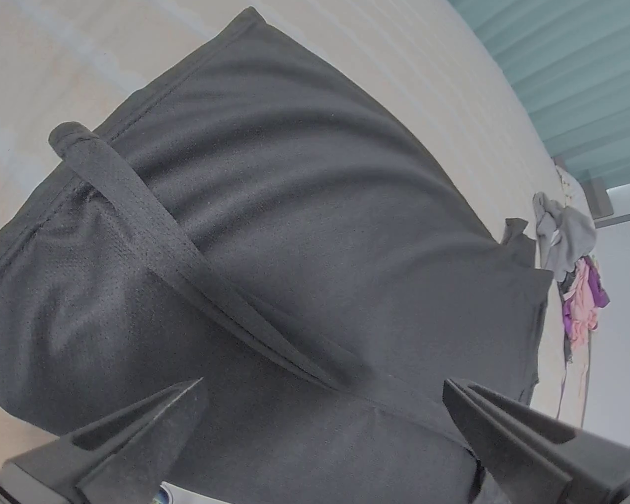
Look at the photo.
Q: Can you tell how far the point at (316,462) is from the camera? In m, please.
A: Maybe 0.130 m.
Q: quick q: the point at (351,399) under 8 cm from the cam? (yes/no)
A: No.
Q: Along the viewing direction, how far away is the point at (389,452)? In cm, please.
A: Close to 15.6 cm.
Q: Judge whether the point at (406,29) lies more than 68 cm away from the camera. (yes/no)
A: No.
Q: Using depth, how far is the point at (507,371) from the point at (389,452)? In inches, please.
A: About 9.1 in.
